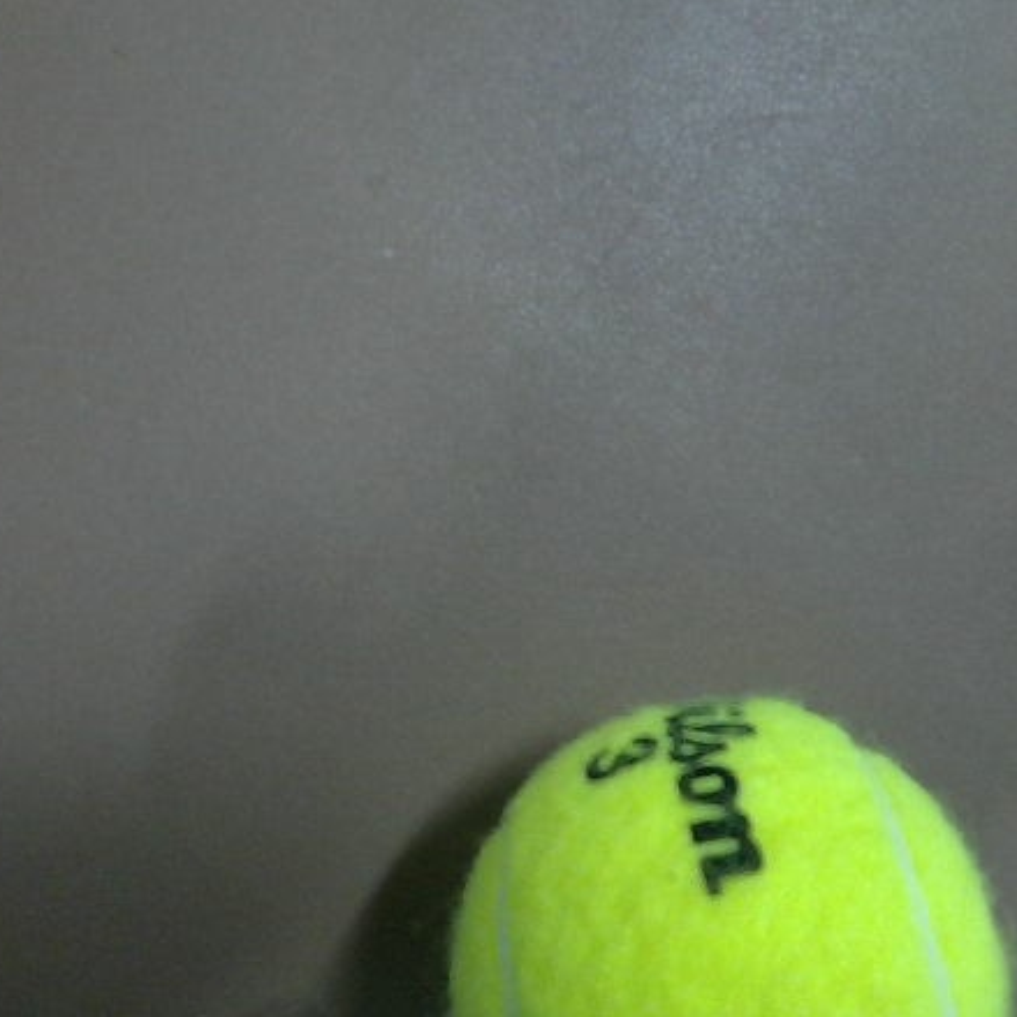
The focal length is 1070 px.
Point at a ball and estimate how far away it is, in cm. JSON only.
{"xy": [712, 855], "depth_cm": 11.7}
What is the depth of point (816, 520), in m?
0.180
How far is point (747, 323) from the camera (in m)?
0.178
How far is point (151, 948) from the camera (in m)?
0.155
